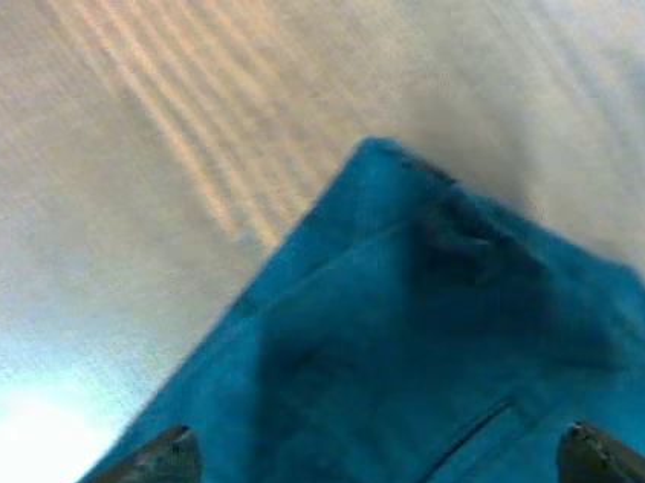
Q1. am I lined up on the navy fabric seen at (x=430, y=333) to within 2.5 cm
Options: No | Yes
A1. No

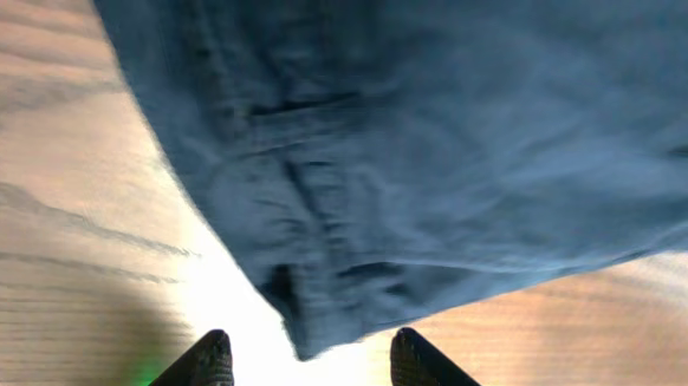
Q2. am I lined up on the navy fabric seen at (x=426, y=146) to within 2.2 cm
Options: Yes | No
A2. No

